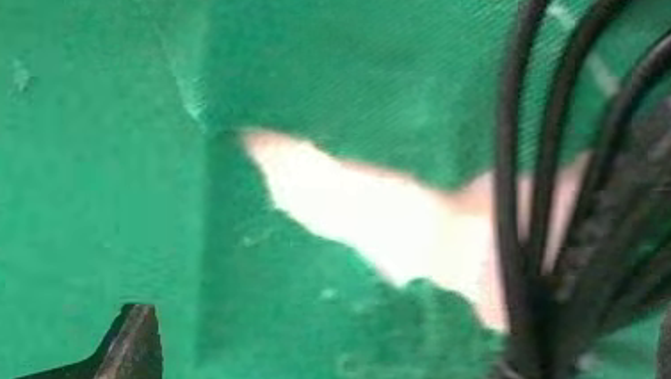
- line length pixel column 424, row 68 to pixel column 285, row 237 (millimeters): 61
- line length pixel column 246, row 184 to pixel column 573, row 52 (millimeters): 94
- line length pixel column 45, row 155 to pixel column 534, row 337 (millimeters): 160
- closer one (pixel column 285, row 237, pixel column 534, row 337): pixel column 534, row 337
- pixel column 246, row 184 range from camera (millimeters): 219
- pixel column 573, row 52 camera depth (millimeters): 175
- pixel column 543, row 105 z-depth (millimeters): 179
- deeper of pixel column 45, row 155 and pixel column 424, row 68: pixel column 45, row 155
